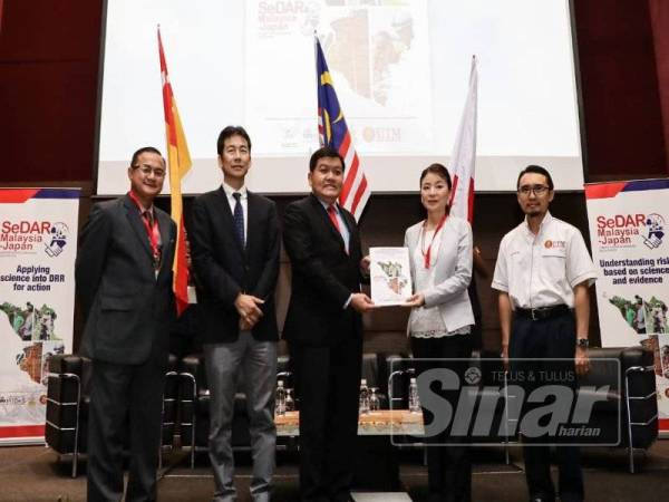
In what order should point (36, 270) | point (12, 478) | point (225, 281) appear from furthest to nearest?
1. point (36, 270)
2. point (12, 478)
3. point (225, 281)

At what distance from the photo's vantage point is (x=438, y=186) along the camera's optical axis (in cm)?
278

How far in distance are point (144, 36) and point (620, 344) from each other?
4588 mm

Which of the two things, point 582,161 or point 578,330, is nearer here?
point 578,330

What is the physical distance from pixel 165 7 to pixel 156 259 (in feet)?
10.3

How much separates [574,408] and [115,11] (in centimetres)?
455

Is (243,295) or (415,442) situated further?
(415,442)

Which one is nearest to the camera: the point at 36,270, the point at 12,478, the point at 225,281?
the point at 225,281

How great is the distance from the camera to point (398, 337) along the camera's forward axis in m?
5.07

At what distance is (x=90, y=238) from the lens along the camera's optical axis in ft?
8.16

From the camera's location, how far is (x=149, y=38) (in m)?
4.81

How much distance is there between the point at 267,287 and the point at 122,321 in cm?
62

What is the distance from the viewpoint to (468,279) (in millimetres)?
2711

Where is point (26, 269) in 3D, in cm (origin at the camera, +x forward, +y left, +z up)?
(463, 245, -15)

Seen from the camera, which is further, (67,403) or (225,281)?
(67,403)

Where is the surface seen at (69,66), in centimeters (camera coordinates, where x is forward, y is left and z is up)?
(545, 248, 172)

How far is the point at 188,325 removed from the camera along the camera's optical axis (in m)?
4.80

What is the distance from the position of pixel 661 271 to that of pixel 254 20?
3857 millimetres

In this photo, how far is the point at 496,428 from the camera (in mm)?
3945

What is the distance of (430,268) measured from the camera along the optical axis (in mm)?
2740

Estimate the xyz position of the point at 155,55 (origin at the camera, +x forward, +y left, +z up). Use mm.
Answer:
(4809, 1477, 1615)

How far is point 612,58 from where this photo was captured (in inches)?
216

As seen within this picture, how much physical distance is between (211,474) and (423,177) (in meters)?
2.34
